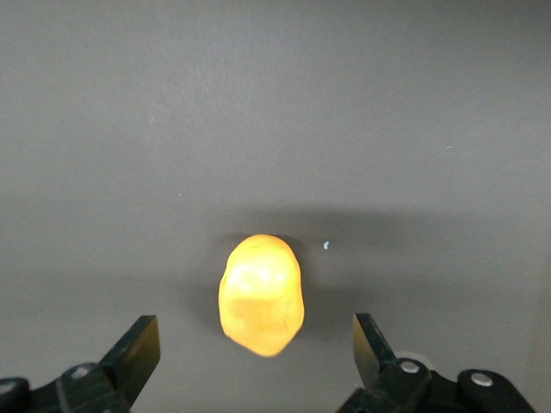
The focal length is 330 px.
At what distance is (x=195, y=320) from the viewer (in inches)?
11.29

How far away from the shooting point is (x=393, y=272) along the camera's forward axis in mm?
282

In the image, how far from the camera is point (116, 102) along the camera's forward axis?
25.7 cm

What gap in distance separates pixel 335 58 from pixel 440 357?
0.886 feet

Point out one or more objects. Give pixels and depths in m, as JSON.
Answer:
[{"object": "potato", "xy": [261, 292], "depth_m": 0.229}]

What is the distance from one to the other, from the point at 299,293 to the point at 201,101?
16.3 centimetres

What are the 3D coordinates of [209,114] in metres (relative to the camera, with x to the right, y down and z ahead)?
(-0.053, -0.074, 0.259)

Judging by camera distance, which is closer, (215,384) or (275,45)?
(275,45)

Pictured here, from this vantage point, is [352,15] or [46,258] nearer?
[352,15]

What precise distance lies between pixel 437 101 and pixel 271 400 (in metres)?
0.29

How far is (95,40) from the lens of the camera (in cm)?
24.9

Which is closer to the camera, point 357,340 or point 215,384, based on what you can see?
point 357,340

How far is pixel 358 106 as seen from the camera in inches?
10.21

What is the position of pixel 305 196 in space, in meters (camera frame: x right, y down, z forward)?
(0.022, -0.011, 0.270)

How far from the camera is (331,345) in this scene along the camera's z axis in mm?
292

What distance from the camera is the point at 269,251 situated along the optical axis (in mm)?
235

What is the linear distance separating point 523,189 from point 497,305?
10.2 cm

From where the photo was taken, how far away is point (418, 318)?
289mm
